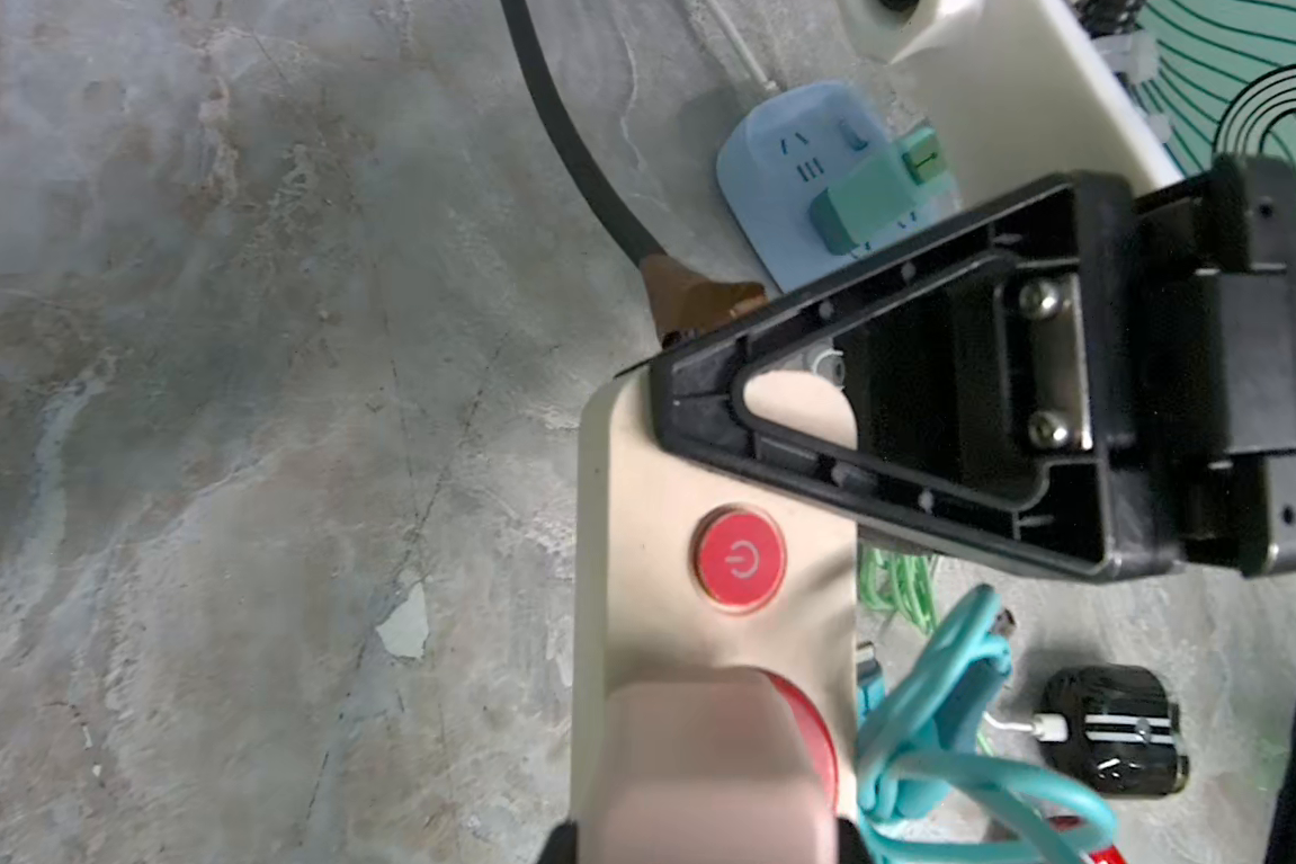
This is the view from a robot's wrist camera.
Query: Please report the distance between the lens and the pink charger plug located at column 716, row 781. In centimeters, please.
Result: Roughly 7.7 cm.
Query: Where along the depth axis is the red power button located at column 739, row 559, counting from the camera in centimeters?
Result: Roughly 12.4 cm.
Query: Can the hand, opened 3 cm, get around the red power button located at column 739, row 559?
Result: Yes.
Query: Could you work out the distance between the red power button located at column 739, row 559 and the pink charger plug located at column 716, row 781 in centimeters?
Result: Roughly 4.8 cm.
